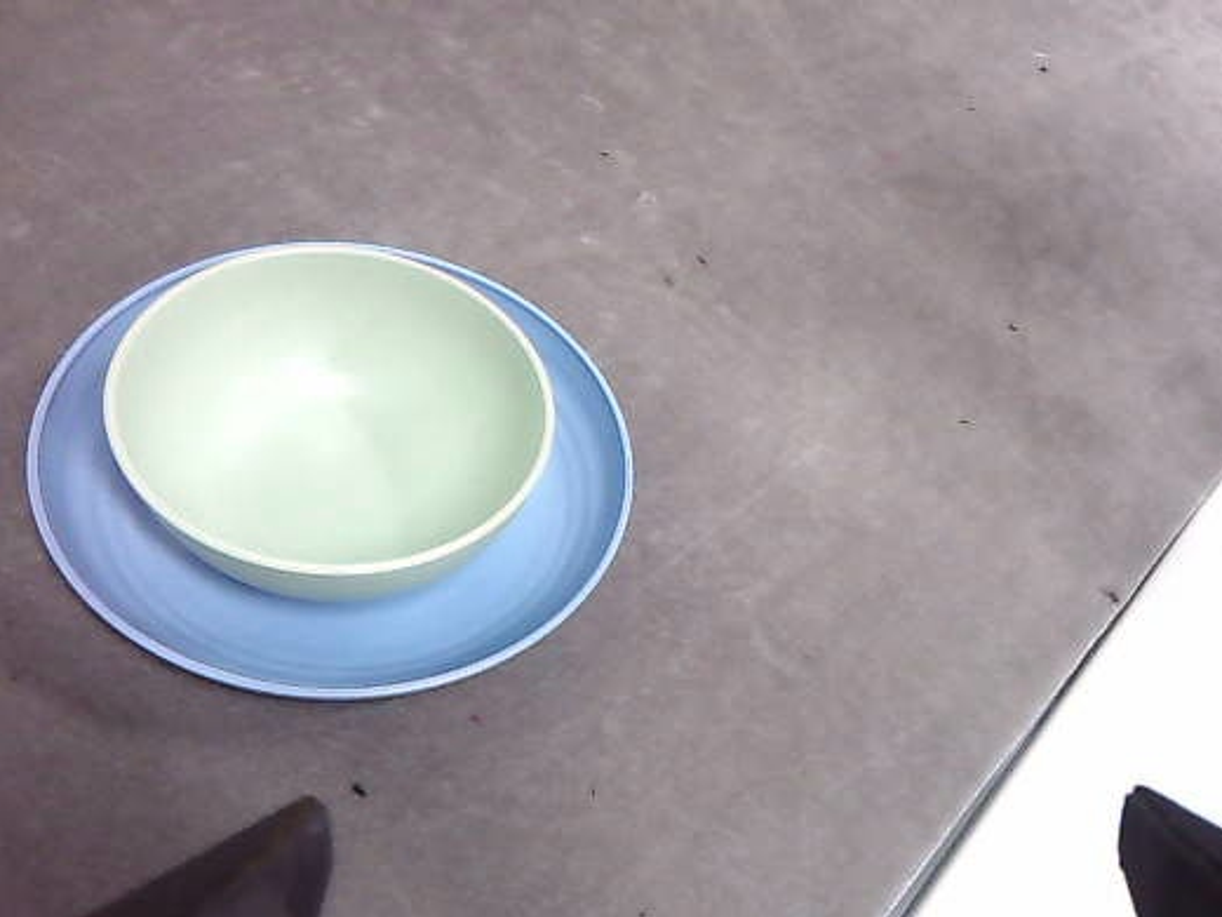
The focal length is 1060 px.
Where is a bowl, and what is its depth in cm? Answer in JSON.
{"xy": [332, 417], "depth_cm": 41.0}
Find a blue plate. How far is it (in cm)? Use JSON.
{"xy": [245, 636], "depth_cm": 35.3}
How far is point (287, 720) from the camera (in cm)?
34.8
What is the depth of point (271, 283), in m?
0.381
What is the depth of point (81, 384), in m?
0.369
